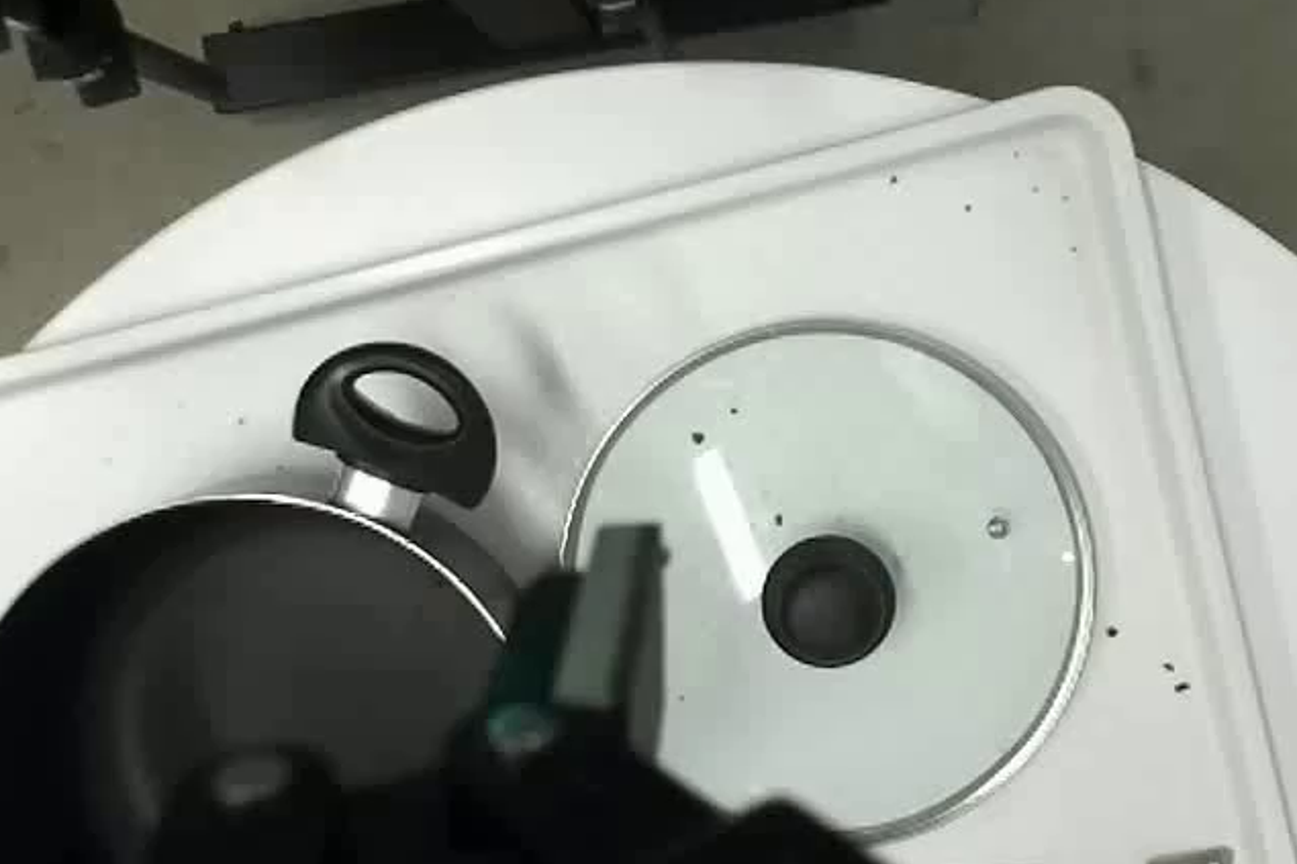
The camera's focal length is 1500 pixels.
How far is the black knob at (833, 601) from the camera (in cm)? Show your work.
Actual size ~ 5.9 cm
Edge pixels: (762, 601), (895, 601)
Size in the image = 895 - 762 = 133 px
Distance from the camera = focal length * actual size / size in the image = 1500 * 5.9 / 133 = 66.5 cm
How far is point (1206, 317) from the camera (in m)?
0.667
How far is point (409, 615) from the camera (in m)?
0.712
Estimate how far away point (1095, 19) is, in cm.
137.3
